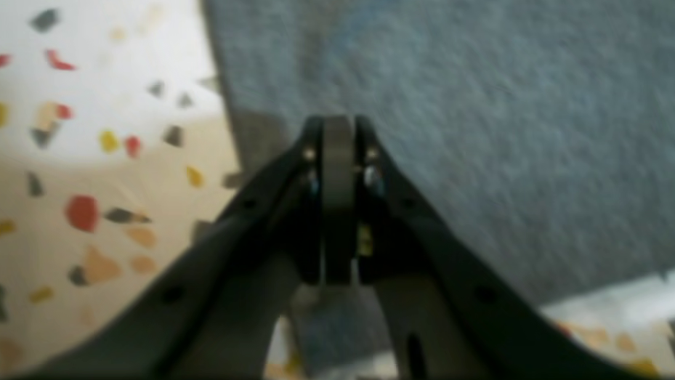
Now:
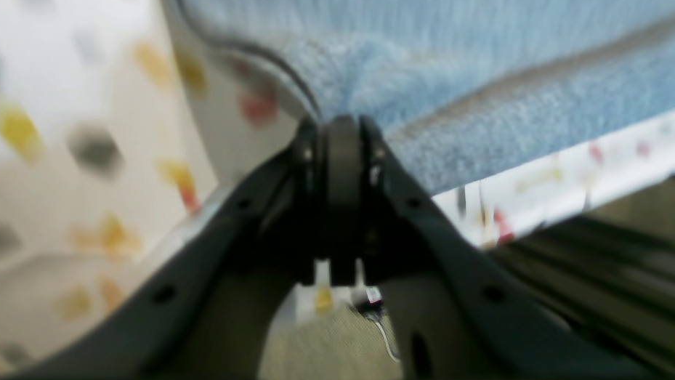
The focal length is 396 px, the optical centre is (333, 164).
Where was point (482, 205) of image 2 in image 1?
out of view
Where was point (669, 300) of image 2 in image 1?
out of view
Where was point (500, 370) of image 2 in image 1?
on the gripper
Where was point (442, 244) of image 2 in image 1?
on the gripper
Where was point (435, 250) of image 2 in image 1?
on the gripper
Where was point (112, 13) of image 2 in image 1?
hidden
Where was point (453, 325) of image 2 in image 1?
on the gripper
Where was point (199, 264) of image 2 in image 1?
on the gripper
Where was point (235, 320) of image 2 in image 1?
on the gripper
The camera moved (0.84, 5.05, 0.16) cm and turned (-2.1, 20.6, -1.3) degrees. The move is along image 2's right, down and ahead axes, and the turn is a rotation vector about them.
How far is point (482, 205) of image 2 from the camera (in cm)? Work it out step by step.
Match in image 1: out of view, so can't triangulate
Depth ≈ 18.8 cm
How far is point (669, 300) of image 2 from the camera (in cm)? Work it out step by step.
Match in image 1: out of view, so can't triangulate
Depth ≈ 24.2 cm
